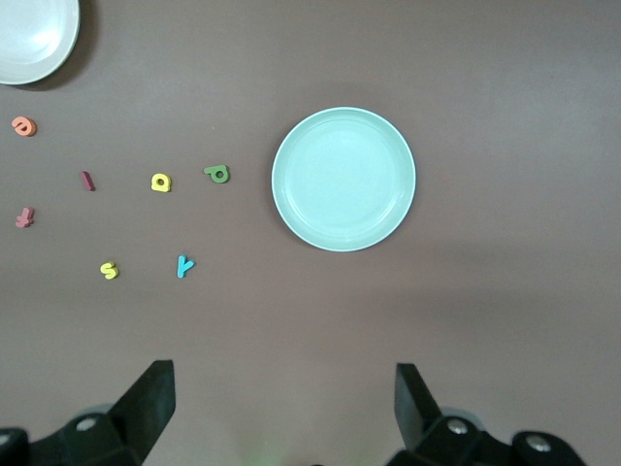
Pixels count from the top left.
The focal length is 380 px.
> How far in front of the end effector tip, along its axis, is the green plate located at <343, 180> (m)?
0.389 m forward.
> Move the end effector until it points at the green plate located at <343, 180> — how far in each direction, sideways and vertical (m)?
Approximately 0.059 m to the right and 0.093 m up.
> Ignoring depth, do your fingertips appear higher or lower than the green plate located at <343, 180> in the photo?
The fingertips are lower in the photo.
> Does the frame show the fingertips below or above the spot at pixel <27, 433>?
The fingertips appear above the spot at pixel <27, 433> in the frame.
